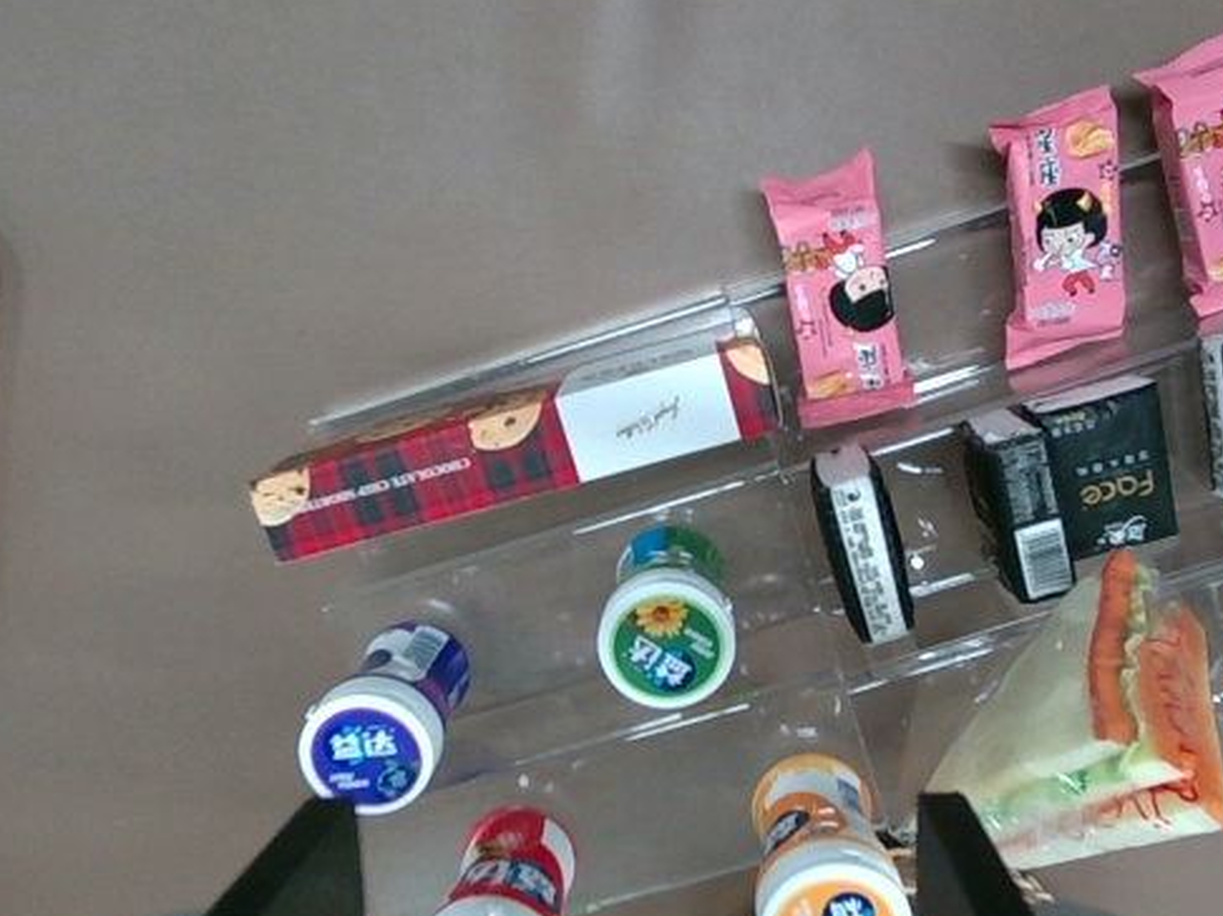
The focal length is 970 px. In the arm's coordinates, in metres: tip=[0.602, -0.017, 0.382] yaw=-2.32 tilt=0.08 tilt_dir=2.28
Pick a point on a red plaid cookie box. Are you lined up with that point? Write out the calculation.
Red plaid cookie box: at (665, 401)
Spot straight below the gripper: (694, 459)
Gap right in the picture ≈ -0.011 m
Gap up in the picture ≈ 0.027 m
Picture right, in the arm's axes = (cos(yaw), sin(yaw)) = (cos(-2.32), sin(-2.32)) = (-0.681, -0.732)
Picture up, in the arm's axes = (-sin(yaw), cos(yaw)) = (0.732, -0.681)
Move = gap right * picture right + gap up * picture up = -0.011 * (-0.681, -0.732) + 0.027 * (0.732, -0.681) = (0.027, -0.010) m
Target = tip + move = (0.602, -0.017) + (0.027, -0.010) = (0.629, -0.027) m
Length of the move = sqrt(0.027^2 + (-0.010)^2) = 0.029 m
Lined up (within 0.02 m)? 0.029 >= 0.02, so no
